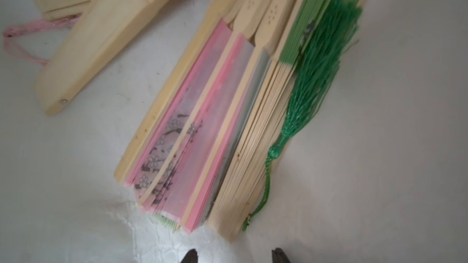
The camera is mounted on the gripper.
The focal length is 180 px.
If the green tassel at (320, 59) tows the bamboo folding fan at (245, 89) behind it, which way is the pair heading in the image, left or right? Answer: right
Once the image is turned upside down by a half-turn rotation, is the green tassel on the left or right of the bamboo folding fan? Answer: left
